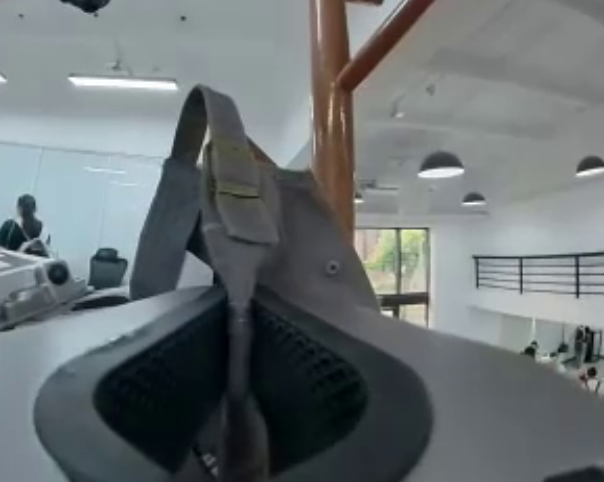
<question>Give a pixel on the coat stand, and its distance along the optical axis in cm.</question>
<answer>(324, 71), 22 cm</answer>
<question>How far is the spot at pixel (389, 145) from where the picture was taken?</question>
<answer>542 cm.</answer>
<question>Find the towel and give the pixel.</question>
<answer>Not in frame.</answer>
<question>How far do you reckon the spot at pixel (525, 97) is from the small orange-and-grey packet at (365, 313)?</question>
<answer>Not in the image.</answer>
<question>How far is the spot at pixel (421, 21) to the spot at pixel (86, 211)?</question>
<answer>410 cm.</answer>
